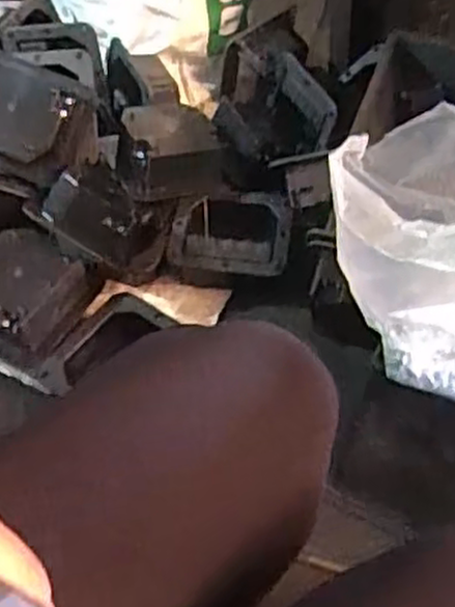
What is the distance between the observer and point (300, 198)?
0.98 m

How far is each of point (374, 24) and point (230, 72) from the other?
21.9cm

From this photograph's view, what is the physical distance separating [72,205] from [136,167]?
102mm

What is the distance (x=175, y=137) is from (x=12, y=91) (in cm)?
20.0

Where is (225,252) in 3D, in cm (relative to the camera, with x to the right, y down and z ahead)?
(-0.1, -6.3, 98.5)

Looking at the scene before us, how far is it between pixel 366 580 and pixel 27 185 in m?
0.73

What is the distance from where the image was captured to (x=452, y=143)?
59.4cm

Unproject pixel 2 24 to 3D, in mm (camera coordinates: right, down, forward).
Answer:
(-327, -409, 1191)

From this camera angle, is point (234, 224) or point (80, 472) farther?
point (234, 224)

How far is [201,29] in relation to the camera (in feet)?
3.88

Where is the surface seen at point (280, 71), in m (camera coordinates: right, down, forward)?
(0.075, -0.325, 1.108)

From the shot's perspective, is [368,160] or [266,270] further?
[266,270]

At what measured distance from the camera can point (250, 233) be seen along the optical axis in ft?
3.24

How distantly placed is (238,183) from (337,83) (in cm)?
30.4

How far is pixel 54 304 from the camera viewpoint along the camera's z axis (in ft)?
2.88

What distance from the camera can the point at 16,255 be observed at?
918mm

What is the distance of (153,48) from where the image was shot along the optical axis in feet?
3.95

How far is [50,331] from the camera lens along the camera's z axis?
87.7cm

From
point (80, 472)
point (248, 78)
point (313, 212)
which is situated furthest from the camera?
point (248, 78)

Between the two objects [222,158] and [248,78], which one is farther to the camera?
[248,78]

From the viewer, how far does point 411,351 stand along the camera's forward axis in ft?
1.81

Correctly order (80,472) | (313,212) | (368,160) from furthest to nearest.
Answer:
(313,212), (368,160), (80,472)

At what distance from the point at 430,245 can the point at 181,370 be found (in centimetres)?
17.7
